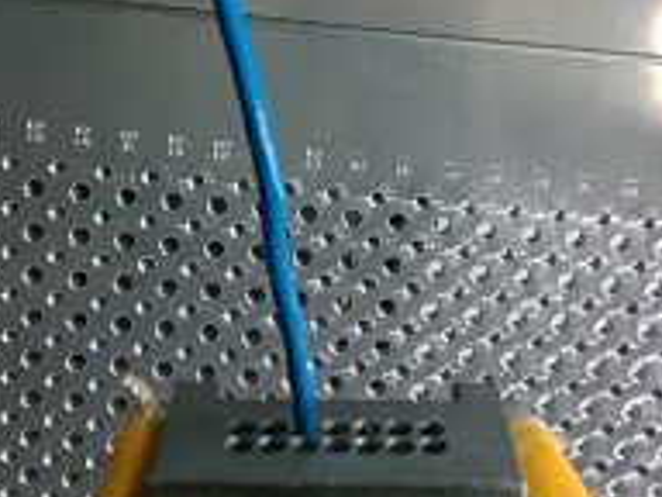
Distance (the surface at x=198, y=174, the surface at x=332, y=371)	110 millimeters
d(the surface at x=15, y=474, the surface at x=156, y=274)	122 millimeters
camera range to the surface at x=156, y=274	464 millimeters
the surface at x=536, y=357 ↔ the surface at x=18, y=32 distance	267 millimeters
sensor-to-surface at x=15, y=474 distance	489 millimeters
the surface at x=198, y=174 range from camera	452 millimeters
